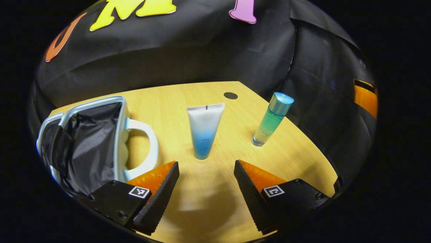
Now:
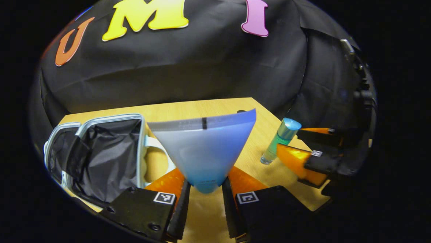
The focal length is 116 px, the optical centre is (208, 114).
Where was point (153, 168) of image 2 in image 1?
[136, 154]
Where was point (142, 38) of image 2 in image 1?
[128, 25]
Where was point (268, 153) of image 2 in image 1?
[259, 133]
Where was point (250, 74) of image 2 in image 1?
[236, 59]
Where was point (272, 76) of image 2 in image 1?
[260, 62]
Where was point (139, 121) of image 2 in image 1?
[120, 104]
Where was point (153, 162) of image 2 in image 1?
[135, 148]
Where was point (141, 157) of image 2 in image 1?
[121, 142]
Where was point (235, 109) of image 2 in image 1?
[222, 91]
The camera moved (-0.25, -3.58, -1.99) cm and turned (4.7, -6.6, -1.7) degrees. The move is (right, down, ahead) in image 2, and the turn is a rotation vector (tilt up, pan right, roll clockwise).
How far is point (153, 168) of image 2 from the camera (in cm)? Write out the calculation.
Match in image 1: (136, 154)
Lens distortion: too large to triangulate
Depth by eye ~ 22.4 cm
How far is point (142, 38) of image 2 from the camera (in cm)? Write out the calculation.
Match in image 1: (128, 25)
Lens distortion: too large to triangulate
Depth by eye ~ 27.7 cm
